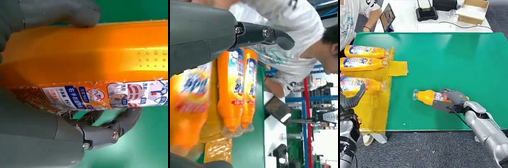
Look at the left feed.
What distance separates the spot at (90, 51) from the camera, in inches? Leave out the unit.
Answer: 4.1
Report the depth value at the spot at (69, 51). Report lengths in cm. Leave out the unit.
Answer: 10.9
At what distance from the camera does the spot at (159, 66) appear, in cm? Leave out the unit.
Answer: 10.0
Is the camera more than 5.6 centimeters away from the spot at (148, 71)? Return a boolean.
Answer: true
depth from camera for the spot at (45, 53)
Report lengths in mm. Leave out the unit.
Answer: 114
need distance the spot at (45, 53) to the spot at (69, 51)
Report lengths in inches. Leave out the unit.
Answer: 0.7
